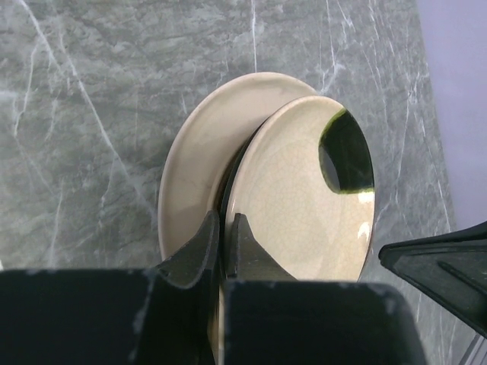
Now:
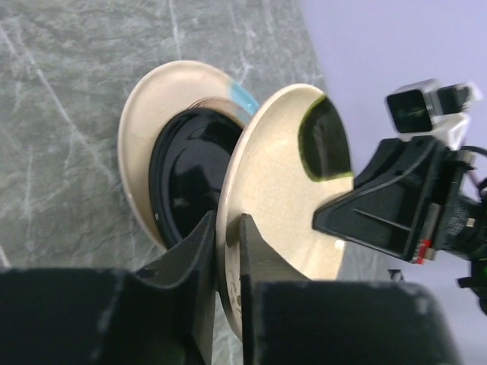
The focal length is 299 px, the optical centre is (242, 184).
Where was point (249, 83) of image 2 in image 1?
[337, 88]
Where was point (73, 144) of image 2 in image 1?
[113, 177]
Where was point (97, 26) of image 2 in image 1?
[157, 22]
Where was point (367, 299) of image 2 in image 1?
on the gripper
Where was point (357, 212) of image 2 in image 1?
moved
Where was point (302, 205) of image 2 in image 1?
moved
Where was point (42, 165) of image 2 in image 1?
[74, 204]
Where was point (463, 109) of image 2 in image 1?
out of view
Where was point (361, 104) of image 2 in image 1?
[477, 115]
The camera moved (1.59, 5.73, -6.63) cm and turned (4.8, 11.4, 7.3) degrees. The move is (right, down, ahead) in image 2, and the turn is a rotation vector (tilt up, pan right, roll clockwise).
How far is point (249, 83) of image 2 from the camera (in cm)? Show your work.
In image 1: (337, 88)
Lens distortion: small
With the camera's turn undone = (337, 88) rotated by (-4.8, -11.4, -7.3) degrees = (263, 111)
Disparity in y = 111 - 83 = 28 px
Pixels from centre = 111 - 184 = -73 px
Depth = (focal length * move down - pixels from centre * move ahead) / disparity = (299 * 5.73 - (-73) * (-6.63)) / 28 = (1713.27 - 483.99) / 28 = 1229.28 / 28 = 43.9 cm
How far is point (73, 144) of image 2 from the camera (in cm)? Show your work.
In image 1: (113, 177)
Lens distortion: small
With the camera's turn undone = (113, 177) rotated by (-4.8, -11.4, -7.3) degrees = (36, 225)
Disparity in y = 225 - 144 = 81 px
Pixels from centre = 225 - 184 = 41 px
Depth = (focal length * move down - pixels from centre * move ahead) / disparity = (299 * 5.73 - 41 * (-6.63)) / 81 = (1713.27 - (-271.83)) / 81 = 1985.1 / 81 = 24.5 cm
